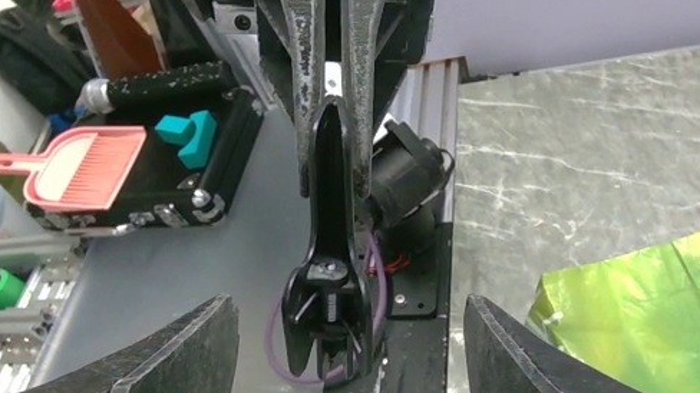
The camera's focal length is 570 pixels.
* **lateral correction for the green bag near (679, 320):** Right.
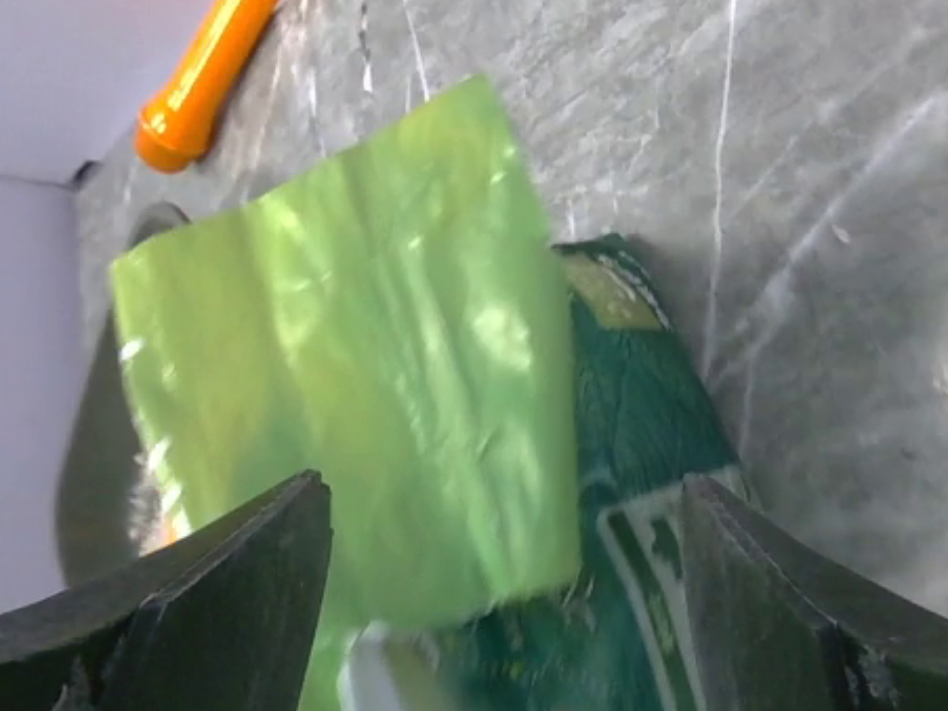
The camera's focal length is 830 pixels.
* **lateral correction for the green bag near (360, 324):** Left.
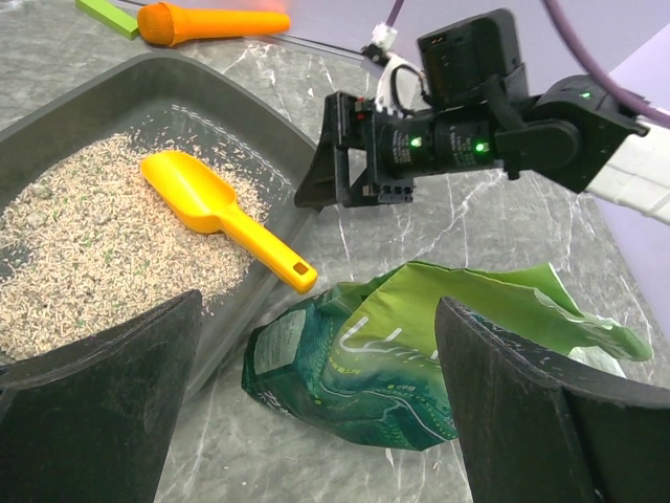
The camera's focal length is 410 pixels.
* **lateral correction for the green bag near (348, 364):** Right.
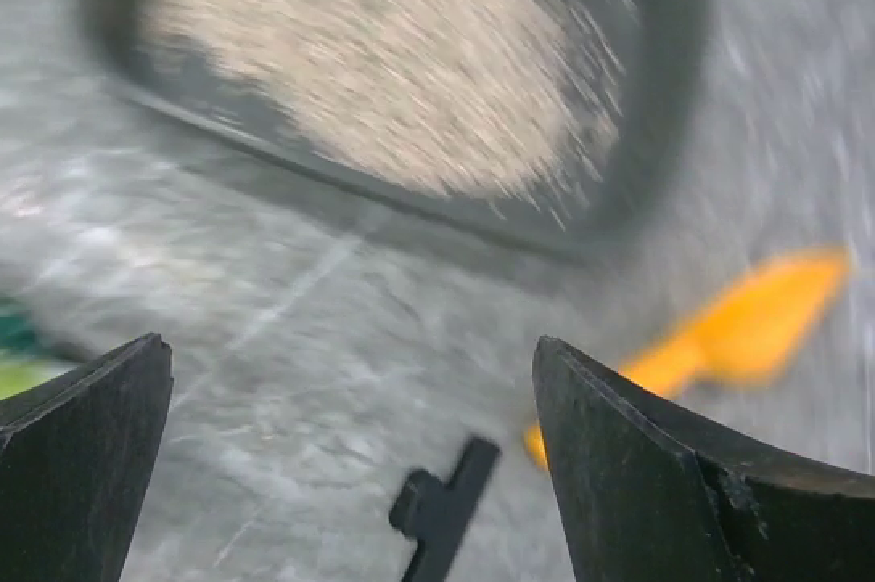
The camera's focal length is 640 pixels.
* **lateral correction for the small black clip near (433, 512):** Right.
